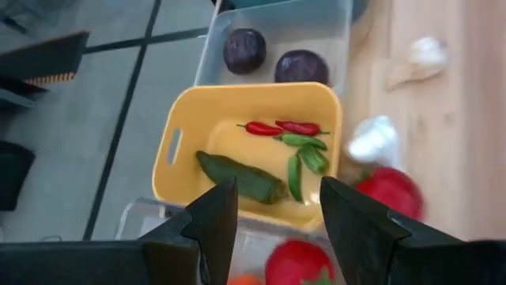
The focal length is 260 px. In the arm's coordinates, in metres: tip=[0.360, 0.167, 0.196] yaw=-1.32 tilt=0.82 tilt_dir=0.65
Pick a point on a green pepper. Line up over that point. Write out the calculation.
Green pepper: pixel (296, 139)
Going straight down, the gripper lands at: (336, 226)
Gap right in the image ≈ -0.035 m
Gap up in the image ≈ 0.103 m
Image right, in the arm's axes = (cos(yaw), sin(yaw)) = (cos(-1.32), sin(-1.32)) = (0.248, -0.969)
Image up, in the arm's axes = (-sin(yaw), cos(yaw)) = (0.969, 0.248)
Move = gap right · image right + gap up · image up = -0.035 · (0.248, -0.969) + 0.103 · (0.969, 0.248) = (0.091, 0.059) m
Goal = tip + move = (0.360, 0.167) + (0.091, 0.059) = (0.451, 0.226) m
Length of the move = √(0.091² + 0.059²) = 0.108 m
Already lined up (within 0.02 m)? 0.108 ≥ 0.02, so no
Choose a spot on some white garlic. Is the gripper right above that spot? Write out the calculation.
White garlic: pixel (424, 62)
Going straight down, the gripper lands at: (336, 226)
Gap right in the image ≈ 0.113 m
Gap up in the image ≈ 0.157 m
Image right, in the arm's axes = (cos(yaw), sin(yaw)) = (cos(-1.32), sin(-1.32)) = (0.248, -0.969)
Image up, in the arm's axes = (-sin(yaw), cos(yaw)) = (0.969, 0.248)
Move = gap right · image right + gap up · image up = 0.113 · (0.248, -0.969) + 0.157 · (0.969, 0.248) = (0.180, -0.071) m
Goal = tip + move = (0.360, 0.167) + (0.180, -0.071) = (0.540, 0.096) m
Length of the move = √(0.180² + (-0.071)²) = 0.193 m
Lined up (within 0.02 m)? 0.193 ≥ 0.02, so no
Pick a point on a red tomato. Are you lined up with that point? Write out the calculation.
Red tomato: pixel (389, 186)
Going straight down, the gripper lands at: (336, 226)
Gap right in the image ≈ 0.055 m
Gap up in the image ≈ 0.026 m
Image right, in the arm's axes = (cos(yaw), sin(yaw)) = (cos(-1.32), sin(-1.32)) = (0.248, -0.969)
Image up, in the arm's axes = (-sin(yaw), cos(yaw)) = (0.969, 0.248)
Move = gap right · image right + gap up · image up = 0.055 · (0.248, -0.969) + 0.026 · (0.969, 0.248) = (0.039, -0.047) m
Goal = tip + move = (0.360, 0.167) + (0.039, -0.047) = (0.399, 0.120) m
Length of the move = √(0.039² + (-0.047)²) = 0.061 m
Lined up (within 0.02 m)? 0.061 ≥ 0.02, so no
